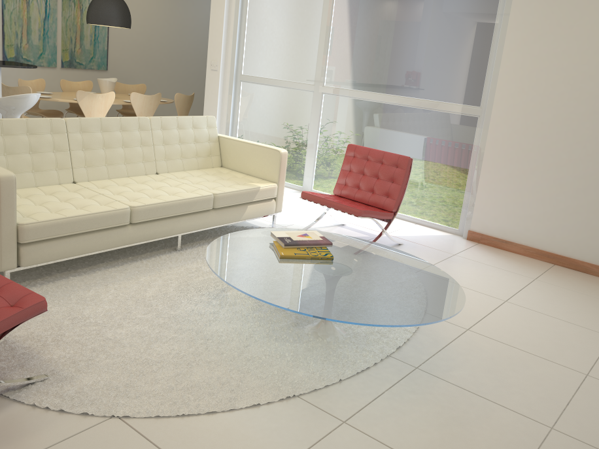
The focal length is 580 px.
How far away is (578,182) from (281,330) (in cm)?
313

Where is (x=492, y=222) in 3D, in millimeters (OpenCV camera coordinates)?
(1825, -21, 5526)

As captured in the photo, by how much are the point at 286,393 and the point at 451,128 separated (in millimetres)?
3739

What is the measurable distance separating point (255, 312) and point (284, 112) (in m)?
3.86

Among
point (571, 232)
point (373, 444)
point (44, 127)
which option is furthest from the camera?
point (571, 232)

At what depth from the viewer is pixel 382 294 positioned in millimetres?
3030

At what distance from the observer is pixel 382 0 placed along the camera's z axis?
592 centimetres

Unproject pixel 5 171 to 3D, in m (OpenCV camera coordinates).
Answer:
(-1.69, -0.30, 3.28)

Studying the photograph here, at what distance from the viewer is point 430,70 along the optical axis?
18.8 ft

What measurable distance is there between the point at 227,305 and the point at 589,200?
3.29 m

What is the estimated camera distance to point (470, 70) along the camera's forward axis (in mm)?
5477

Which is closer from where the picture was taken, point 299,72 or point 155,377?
point 155,377

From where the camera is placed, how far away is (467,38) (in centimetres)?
544

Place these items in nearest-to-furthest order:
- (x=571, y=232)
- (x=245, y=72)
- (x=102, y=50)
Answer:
(x=571, y=232) → (x=245, y=72) → (x=102, y=50)

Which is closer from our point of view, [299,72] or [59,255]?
[59,255]

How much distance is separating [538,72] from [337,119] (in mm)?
2205

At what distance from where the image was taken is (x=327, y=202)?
16.3 feet

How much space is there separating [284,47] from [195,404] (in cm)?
510

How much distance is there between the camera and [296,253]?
11.2 ft

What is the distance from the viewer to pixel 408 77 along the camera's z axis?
19.3ft

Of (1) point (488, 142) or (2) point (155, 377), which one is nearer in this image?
(2) point (155, 377)

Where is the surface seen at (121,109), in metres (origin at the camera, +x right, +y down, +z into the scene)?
(-2.81, -1.82, 9.04)

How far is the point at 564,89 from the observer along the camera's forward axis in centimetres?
495
